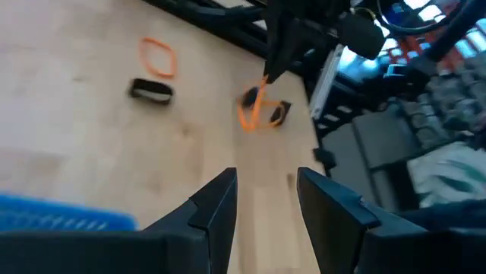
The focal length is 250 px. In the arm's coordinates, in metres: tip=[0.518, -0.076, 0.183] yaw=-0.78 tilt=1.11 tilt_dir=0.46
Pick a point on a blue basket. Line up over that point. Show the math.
Blue basket: pixel (27, 214)
Going straight down, the gripper lands at: (153, 259)
Error right in the image: about -0.098 m
Error up in the image: about 0.008 m
Image right, in the arm's axes = (cos(yaw), sin(yaw)) = (cos(-0.78), sin(-0.78)) = (0.711, -0.703)
Image up, in the arm's axes = (-sin(yaw), cos(yaw)) = (0.703, 0.711)
Move = error right * image right + error up * image up = -0.098 * (0.711, -0.703) + 0.008 * (0.703, 0.711) = (-0.064, 0.075) m
Target = tip + move = (0.518, -0.076) + (-0.064, 0.075) = (0.454, -0.001) m
Length of the move = sqrt((-0.064)^2 + 0.075^2) = 0.099 m
Lined up already (within 0.02 m)? 0.099 >= 0.02, so no
